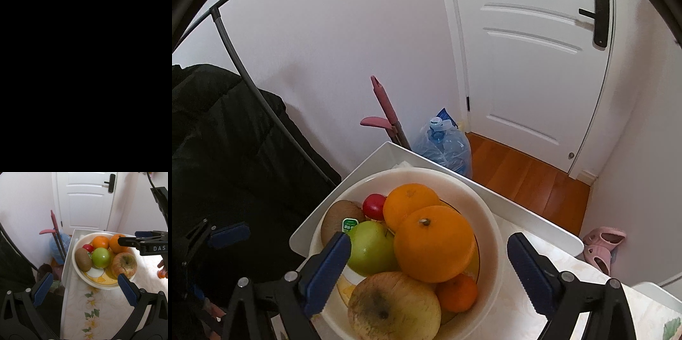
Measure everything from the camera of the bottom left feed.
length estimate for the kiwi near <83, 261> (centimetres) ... 6.4
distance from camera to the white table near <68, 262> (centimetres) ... 20.9
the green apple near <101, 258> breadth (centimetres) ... 5.1
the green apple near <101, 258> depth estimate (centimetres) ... 19.1
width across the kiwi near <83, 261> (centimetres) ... 3.6
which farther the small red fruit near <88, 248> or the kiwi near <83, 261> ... small red fruit
